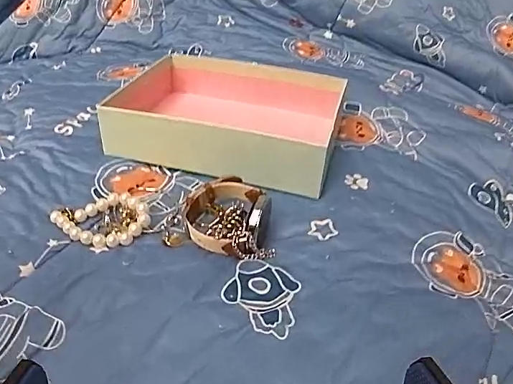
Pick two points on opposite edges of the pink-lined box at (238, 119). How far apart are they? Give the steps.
Physical span ≈ 21.8 cm
Endpoints: (114, 93), (334, 139)
Span in pixels = √((334 − 114)² + (139 − 93)²) = 225 px
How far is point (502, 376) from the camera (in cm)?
22.0
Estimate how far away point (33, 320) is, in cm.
24.0
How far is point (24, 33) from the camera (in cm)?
58.1
